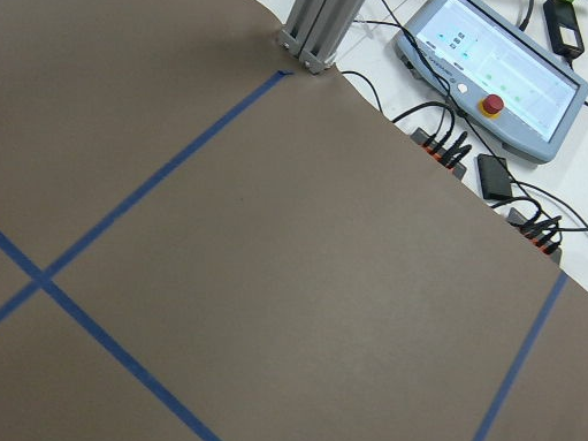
Tell me the distance from the camera to the surface at x=191, y=248.
Answer: about 502 millimetres
What distance separates the surface at x=108, y=29 from the surface at x=155, y=74?
Answer: about 73 millimetres
In this picture, how far from the camera is the surface at x=579, y=438?
Answer: about 552 millimetres
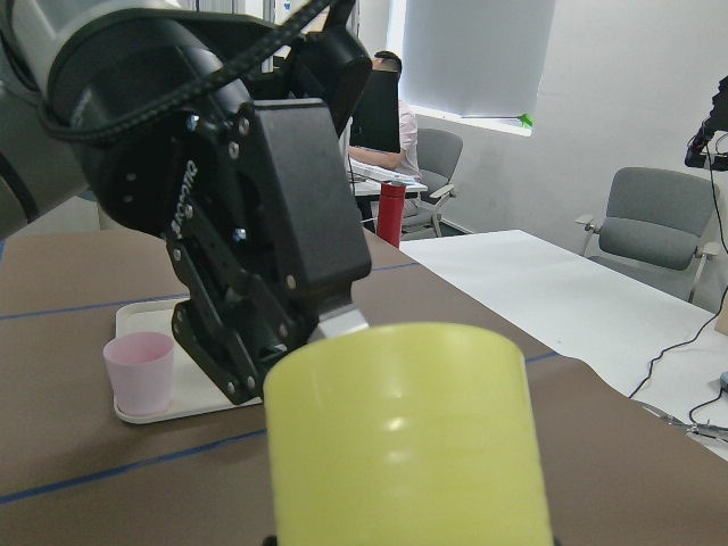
Tell me the distance from the camera to the surface at x=658, y=77.
Answer: about 2485 millimetres
What distance separates the surface at x=656, y=240 from the surface at x=222, y=289?
Answer: about 2591 millimetres
In this picture, how far from the camera is the surface at x=196, y=123?
Answer: about 202 millimetres
